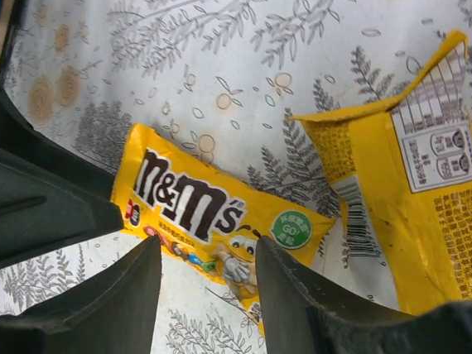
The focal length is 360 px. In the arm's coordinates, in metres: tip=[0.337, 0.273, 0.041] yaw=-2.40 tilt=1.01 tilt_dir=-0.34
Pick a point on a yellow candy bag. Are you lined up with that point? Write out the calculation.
Yellow candy bag: pixel (397, 142)
Spot straight below the gripper: (222, 240)
Offset right in the image ≈ 0.070 m
Offset up in the image ≈ 0.038 m
Image right, in the arm's axes = (cos(yaw), sin(yaw)) = (cos(-2.40), sin(-2.40)) = (-0.737, -0.675)
Image up, in the arm's axes = (-sin(yaw), cos(yaw)) = (0.675, -0.737)
Move = offset right × image right + offset up × image up = 0.070 × (-0.737, -0.675) + 0.038 × (0.675, -0.737) = (-0.026, -0.075) m
Target = tip + move = (0.337, 0.273) + (-0.026, -0.075) = (0.311, 0.198) m
Distance to move = √((-0.026)² + (-0.075)²) = 0.079 m
Lined up (within 0.02 m)? 0.079 ≥ 0.02, so no
